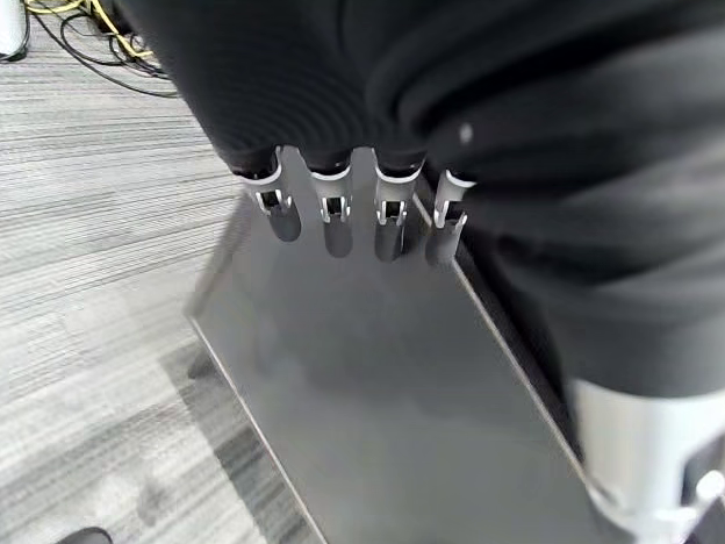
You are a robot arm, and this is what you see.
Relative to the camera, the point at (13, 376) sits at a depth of 19.0 in.
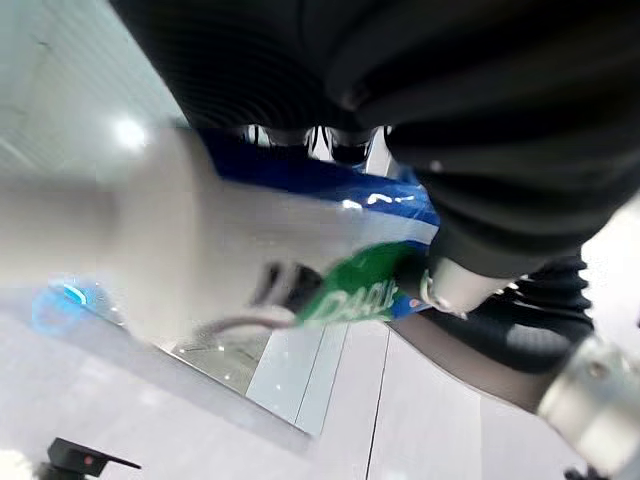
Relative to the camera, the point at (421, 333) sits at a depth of 9.5 in.
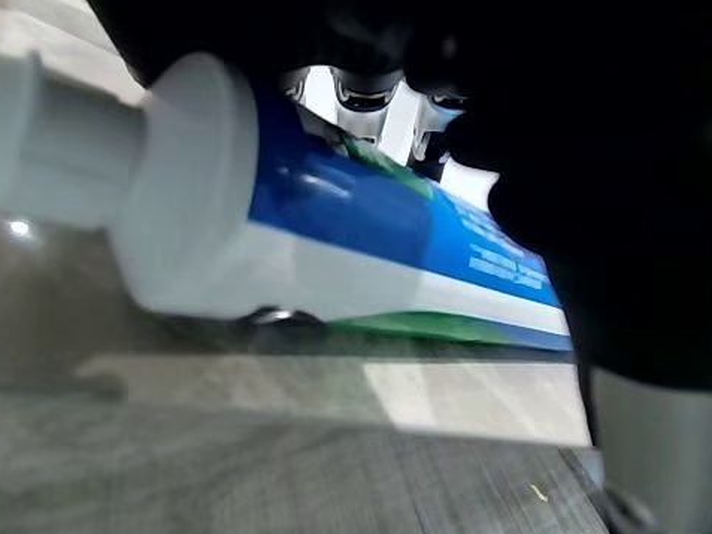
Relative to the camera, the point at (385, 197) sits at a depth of 4.1 in.
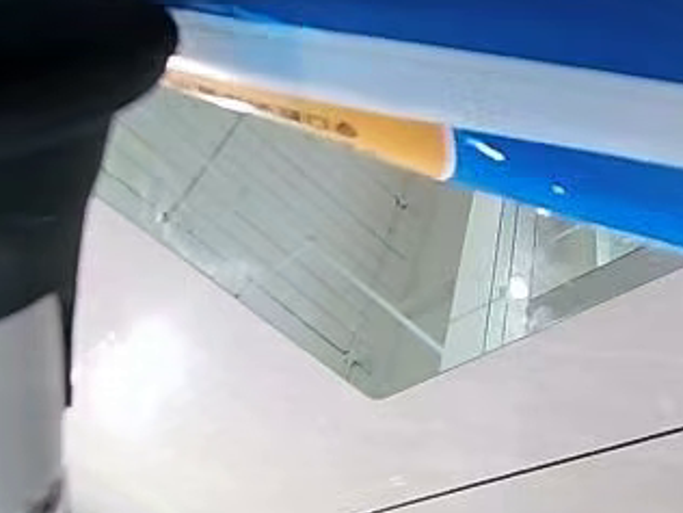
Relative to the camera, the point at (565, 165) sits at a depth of 2.9 in.
